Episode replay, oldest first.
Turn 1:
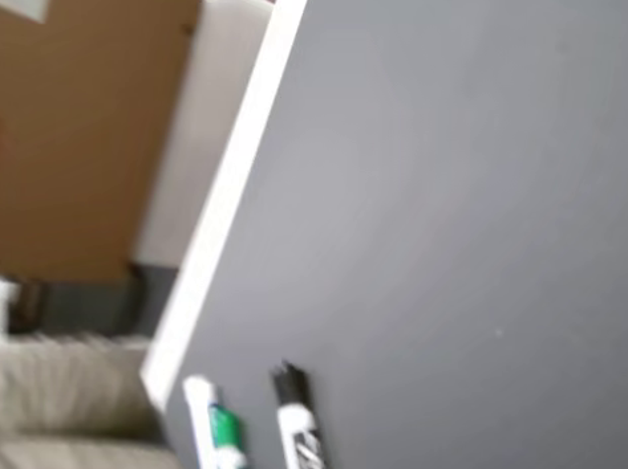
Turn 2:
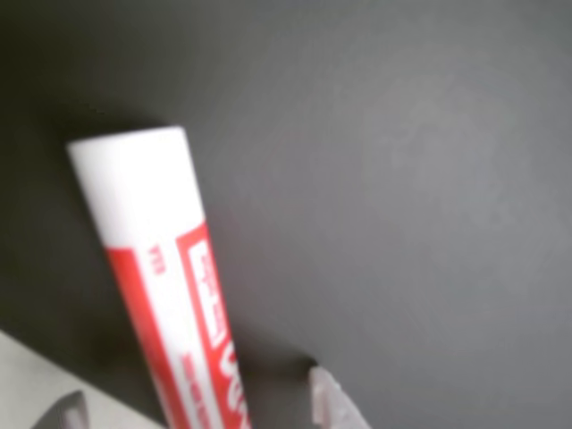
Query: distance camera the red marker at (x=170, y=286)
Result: About 0.054 m
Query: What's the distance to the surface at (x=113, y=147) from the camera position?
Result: About 0.047 m
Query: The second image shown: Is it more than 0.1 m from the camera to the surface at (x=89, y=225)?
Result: No
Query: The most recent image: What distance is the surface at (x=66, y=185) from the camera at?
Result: About 0.062 m
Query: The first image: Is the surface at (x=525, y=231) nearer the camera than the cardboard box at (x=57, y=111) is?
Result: Yes
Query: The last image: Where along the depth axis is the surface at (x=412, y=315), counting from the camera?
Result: About 0.073 m
